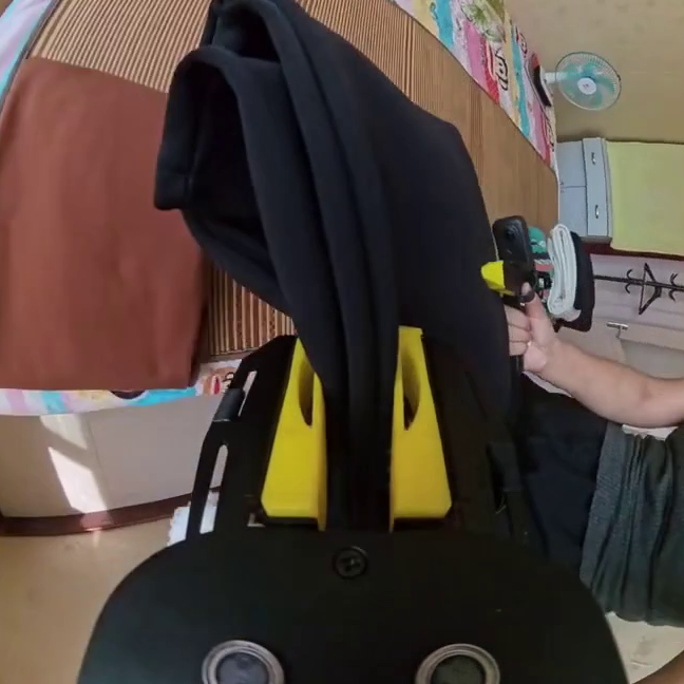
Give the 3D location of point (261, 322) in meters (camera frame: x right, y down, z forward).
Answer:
(-0.122, -0.029, 0.438)

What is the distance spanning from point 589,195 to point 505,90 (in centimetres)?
167.3

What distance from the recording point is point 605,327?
7.065 feet

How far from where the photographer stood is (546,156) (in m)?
1.111

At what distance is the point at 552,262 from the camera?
0.909 metres

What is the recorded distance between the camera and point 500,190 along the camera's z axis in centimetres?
83.0

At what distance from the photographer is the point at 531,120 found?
3.181 feet

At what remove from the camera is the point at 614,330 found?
2.092 metres

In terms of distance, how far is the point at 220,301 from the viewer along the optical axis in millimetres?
397

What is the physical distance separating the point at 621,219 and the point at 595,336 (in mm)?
1146

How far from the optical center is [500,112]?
0.780m

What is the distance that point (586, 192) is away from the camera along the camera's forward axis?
5.646ft

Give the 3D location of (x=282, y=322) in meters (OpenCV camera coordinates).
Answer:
(-0.091, -0.029, 0.447)

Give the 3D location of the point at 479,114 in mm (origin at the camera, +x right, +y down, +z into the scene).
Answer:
(422, -718, 702)
